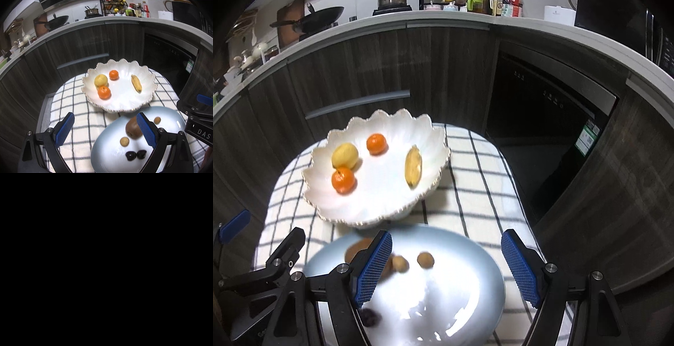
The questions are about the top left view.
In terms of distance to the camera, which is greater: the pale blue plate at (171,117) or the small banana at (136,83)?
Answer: the small banana
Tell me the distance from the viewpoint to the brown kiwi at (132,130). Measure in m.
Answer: 0.18 m
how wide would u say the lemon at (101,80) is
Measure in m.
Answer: 0.05 m
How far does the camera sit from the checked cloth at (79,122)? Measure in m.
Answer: 0.26 m
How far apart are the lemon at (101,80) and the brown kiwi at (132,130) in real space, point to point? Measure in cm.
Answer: 21 cm
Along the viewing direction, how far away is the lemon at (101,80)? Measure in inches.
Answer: 12 in
